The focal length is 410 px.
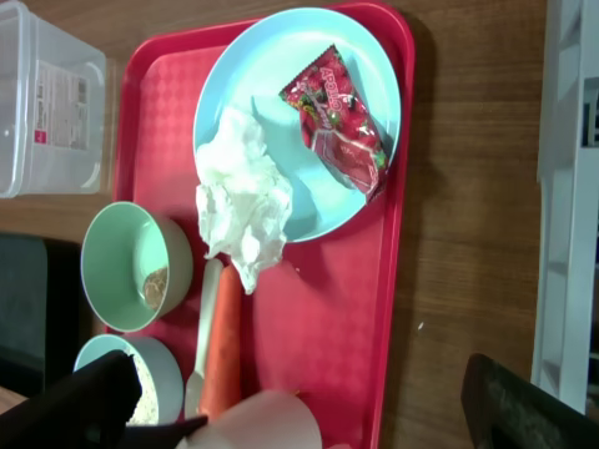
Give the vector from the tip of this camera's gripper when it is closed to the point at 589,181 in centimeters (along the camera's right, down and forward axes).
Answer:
(11.9, -5.2, 6.9)

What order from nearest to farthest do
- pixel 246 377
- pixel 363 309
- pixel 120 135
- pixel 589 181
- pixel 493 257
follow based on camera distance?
pixel 589 181, pixel 493 257, pixel 363 309, pixel 246 377, pixel 120 135

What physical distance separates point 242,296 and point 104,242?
0.156 m

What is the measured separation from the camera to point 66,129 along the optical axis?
1.317ft

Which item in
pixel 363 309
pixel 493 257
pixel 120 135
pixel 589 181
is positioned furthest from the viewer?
pixel 120 135

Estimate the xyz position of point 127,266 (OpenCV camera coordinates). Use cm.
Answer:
(-17.9, 4.4, 42.0)

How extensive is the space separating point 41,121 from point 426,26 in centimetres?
34.9

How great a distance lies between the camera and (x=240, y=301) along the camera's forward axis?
0.355 meters

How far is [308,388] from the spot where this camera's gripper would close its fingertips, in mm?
258

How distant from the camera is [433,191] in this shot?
0.289 metres

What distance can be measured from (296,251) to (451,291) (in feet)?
0.407

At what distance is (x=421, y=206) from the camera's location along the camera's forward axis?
29.3cm

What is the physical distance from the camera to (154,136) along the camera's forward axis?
0.413m

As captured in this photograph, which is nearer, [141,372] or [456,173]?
[456,173]

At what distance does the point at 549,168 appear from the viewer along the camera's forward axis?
232 millimetres

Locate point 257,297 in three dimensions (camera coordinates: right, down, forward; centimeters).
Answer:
(-3.7, 6.4, 35.5)

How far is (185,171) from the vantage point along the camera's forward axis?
395 mm

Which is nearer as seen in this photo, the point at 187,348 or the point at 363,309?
the point at 363,309

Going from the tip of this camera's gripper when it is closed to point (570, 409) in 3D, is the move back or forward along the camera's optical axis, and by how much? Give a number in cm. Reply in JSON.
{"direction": "back", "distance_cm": 2.8}

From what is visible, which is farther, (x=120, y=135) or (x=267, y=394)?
(x=120, y=135)

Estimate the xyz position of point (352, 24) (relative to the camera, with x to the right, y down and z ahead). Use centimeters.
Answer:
(3.8, -14.4, 29.0)

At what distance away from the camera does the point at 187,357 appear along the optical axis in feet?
1.281

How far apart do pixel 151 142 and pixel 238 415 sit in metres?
0.286

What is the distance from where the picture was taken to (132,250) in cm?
41.9

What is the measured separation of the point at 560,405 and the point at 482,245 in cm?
22.2

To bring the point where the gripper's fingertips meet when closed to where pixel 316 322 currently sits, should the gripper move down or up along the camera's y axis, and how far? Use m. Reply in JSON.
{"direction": "down", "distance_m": 0.045}

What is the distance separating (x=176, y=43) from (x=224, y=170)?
0.158 metres
